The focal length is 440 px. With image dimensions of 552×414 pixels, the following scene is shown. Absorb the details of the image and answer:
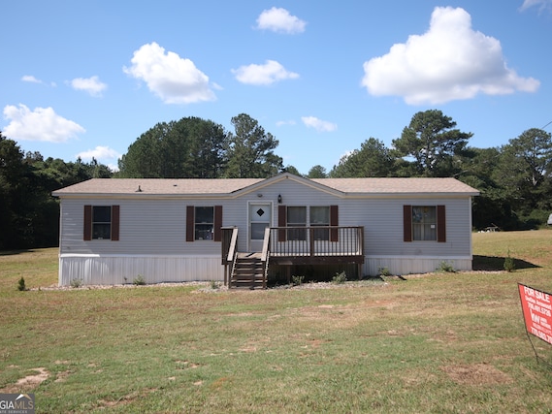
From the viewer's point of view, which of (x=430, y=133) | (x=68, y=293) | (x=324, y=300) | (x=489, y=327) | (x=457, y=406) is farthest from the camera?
(x=430, y=133)

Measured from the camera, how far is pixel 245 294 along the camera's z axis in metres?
13.4

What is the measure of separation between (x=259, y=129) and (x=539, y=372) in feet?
167

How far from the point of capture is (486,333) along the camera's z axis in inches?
294

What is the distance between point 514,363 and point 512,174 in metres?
59.6

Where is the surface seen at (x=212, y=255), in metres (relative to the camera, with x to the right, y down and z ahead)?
(-2.41, 1.86, 17.00)

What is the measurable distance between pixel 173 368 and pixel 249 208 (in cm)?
1106

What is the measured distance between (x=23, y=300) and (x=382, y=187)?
42.5 feet

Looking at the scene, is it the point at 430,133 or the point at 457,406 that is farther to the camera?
the point at 430,133

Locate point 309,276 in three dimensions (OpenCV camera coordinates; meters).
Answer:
(1.25, 2.57, 16.28)

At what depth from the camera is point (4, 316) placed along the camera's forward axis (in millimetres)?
10963

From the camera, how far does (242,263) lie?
49.3ft

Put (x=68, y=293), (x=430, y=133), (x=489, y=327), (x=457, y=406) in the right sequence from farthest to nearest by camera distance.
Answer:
(x=430, y=133)
(x=68, y=293)
(x=489, y=327)
(x=457, y=406)

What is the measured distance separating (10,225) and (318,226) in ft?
100

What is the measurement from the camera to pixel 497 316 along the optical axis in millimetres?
8702

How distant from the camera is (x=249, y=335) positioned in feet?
26.3

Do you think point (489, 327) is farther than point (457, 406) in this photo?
Yes

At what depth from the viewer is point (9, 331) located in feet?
30.6

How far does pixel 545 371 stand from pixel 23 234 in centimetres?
4014

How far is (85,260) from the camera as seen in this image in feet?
56.8

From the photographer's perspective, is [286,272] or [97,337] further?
[286,272]

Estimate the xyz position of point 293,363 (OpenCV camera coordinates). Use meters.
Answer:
(0.24, 2.18, 6.18)

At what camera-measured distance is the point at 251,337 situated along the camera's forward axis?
7860mm
